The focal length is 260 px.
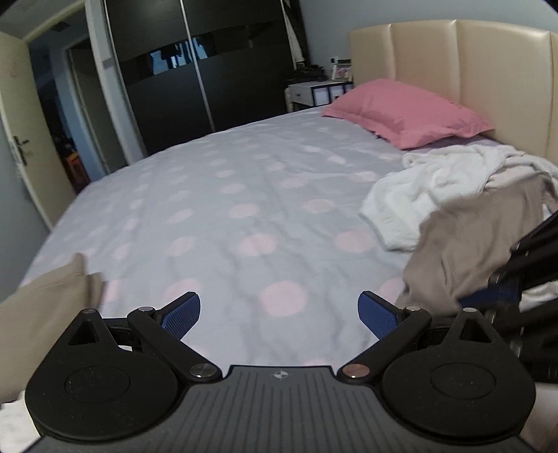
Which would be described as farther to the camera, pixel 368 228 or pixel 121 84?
pixel 121 84

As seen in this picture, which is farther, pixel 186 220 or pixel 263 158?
pixel 263 158

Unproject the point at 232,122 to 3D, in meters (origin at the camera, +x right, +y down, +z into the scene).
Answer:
(-0.462, -1.024, 2.233)

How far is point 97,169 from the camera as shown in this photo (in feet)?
9.319

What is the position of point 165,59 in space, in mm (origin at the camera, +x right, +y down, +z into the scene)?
(-1024, -1526, 1742)

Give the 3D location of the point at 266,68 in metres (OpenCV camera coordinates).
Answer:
(-0.142, -1.507, 2.046)

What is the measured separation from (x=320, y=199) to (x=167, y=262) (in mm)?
374

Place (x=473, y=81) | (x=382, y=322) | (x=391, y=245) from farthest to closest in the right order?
(x=473, y=81), (x=391, y=245), (x=382, y=322)

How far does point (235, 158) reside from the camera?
97.5 centimetres

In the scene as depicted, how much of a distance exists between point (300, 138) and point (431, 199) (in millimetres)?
708

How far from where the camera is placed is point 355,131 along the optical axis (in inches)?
40.39

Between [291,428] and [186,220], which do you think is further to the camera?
[186,220]

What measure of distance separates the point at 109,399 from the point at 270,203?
0.607 metres

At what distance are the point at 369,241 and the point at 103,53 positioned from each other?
8.229ft

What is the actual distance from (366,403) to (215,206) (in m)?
0.671

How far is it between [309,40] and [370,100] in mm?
1617

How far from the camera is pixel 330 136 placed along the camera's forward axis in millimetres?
1009

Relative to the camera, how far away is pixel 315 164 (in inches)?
31.10

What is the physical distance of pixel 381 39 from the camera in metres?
1.113

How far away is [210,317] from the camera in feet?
1.258

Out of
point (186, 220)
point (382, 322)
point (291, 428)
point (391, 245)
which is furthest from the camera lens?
point (186, 220)

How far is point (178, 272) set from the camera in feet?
1.580

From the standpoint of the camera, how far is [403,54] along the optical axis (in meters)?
1.033
